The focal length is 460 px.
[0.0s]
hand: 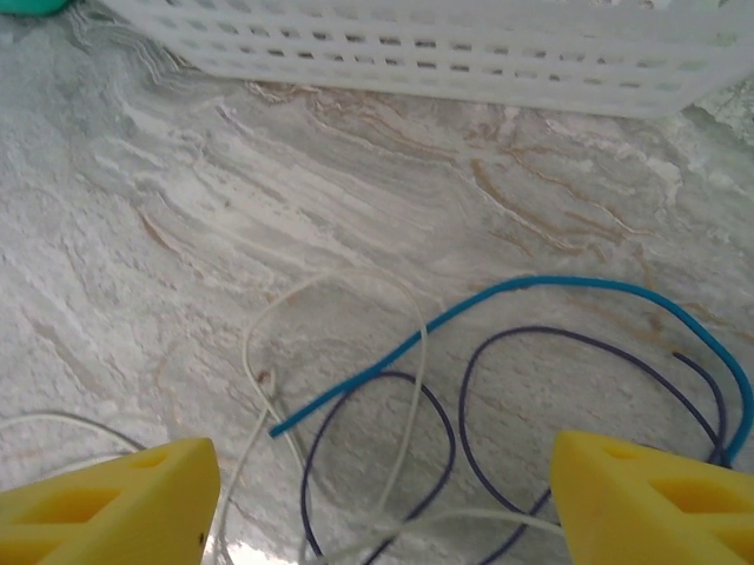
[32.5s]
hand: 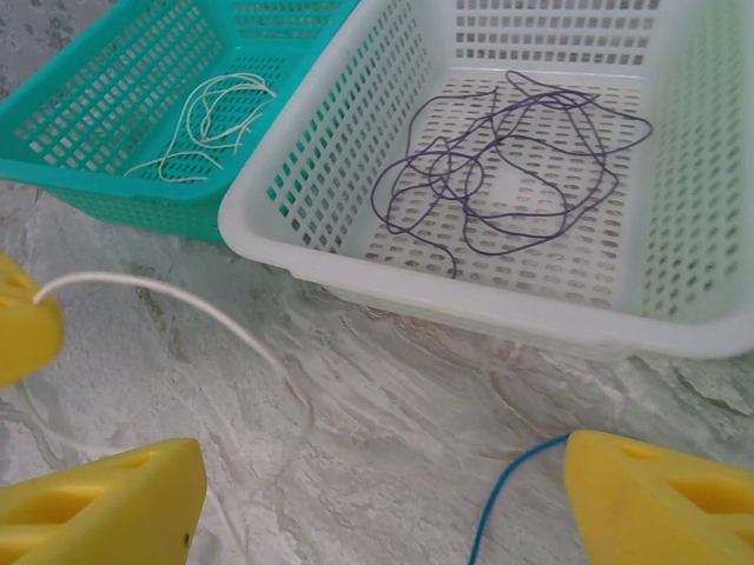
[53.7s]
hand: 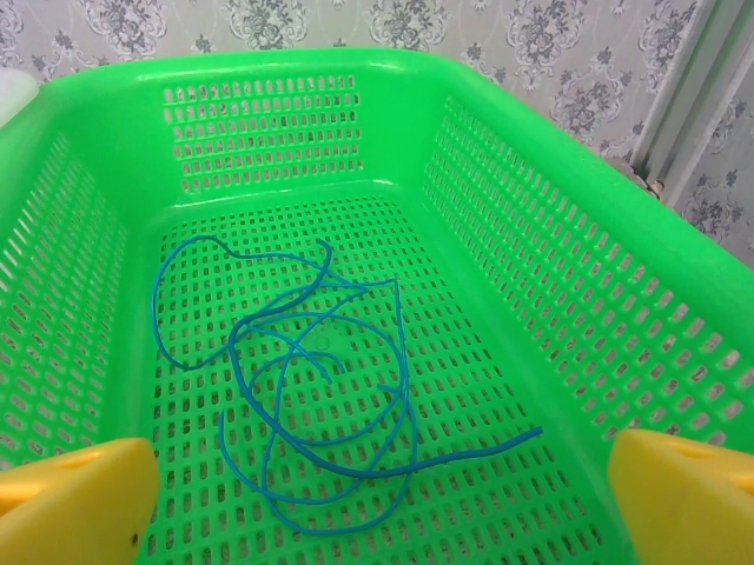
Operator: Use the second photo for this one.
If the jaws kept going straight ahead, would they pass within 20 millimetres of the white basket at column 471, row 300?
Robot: Nope.
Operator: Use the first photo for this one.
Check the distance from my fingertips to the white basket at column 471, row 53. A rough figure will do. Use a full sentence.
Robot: The separation between the fingertips and the white basket at column 471, row 53 measures 115 millimetres.
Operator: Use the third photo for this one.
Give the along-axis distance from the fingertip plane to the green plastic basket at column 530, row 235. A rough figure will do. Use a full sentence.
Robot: The green plastic basket at column 530, row 235 lies ahead of the gripper tips, along the gripper axis, by 153 millimetres.
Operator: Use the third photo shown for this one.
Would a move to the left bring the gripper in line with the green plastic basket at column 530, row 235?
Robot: Nope.
